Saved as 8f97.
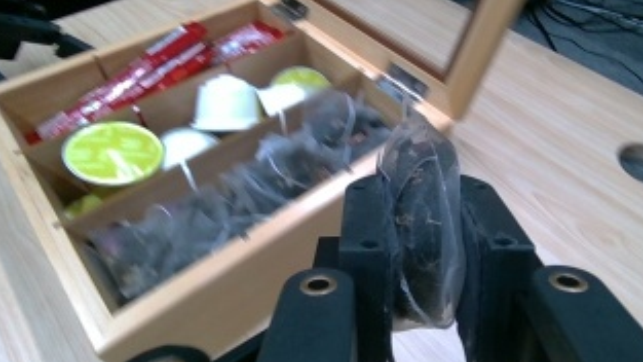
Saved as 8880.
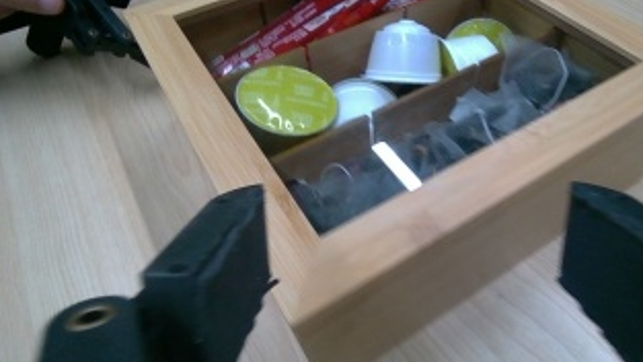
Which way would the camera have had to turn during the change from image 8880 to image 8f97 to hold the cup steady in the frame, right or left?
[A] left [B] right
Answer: [A] left
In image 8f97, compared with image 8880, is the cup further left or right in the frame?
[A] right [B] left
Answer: [B] left
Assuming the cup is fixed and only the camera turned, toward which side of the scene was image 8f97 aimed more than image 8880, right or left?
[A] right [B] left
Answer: [A] right
